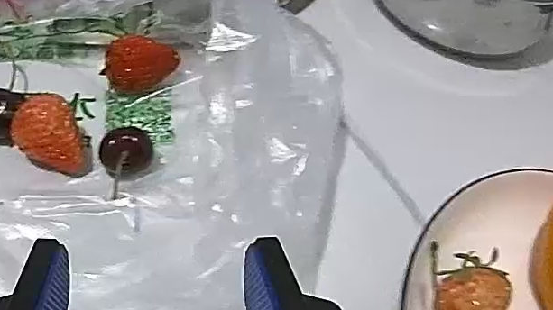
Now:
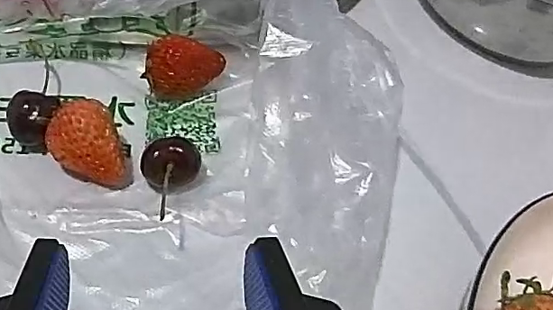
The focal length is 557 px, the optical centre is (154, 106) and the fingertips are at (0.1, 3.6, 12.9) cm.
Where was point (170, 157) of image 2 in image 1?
[125, 146]
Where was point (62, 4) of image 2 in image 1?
[28, 8]
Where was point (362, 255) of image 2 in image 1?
[297, 229]
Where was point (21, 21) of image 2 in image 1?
out of view
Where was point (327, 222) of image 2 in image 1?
[267, 199]
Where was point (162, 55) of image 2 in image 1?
[120, 53]
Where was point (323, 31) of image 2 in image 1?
[265, 25]
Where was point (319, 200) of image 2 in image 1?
[259, 180]
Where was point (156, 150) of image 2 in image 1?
[112, 139]
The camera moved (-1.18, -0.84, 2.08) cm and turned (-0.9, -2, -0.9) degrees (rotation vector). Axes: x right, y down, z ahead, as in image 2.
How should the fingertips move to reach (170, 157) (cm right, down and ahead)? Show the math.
Same point in image 1: (125, 146)
Lens distortion: small
Without the rotation = (125, 146) rotated by (0.9, 2, 0.9) degrees = (144, 137)
Shift in x = 144 - 170 = -26 px
Pixels from centre = 144 - 154 = -10 px
Depth = (focal length * move right - pixels from centre * move ahead) / shift = (557 * (-1.18) - (-10) * 2.08) / (-26) = (-657.26 - (-20.8)) / (-26) = -636.46 / (-26) = 24.5 cm
Right of the camera = (x - centre x) * depth / focal length = (170 - 154) * 24.5 / 557 = 0.7 cm
Down from the camera = (y - centre y) * depth / focal length = (157 - 106) * 24.5 / 557 = 2.2 cm
From the fingertips = (right, down, depth) - fingertips = (0.7, 2.2, 24.5) - (0.1, 3.6, 12.9) = (0.6, -1.4, 11.6) cm
Would closing now pinch that exact spot? no
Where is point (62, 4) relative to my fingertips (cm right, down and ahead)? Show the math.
Same point in image 1: (28, 8)
Lens distortion: too large to triangulate
Depth: about 28.7 cm
Right of the camera: about -4.8 cm
Down from the camera: about -5.4 cm
From the fingertips = (right, down, depth) - fingertips = (-4.8, -5.4, 28.7) - (0.1, 3.6, 12.9) = (-4.9, -9.0, 15.8) cm
Would closing now pinch that exact spot? no
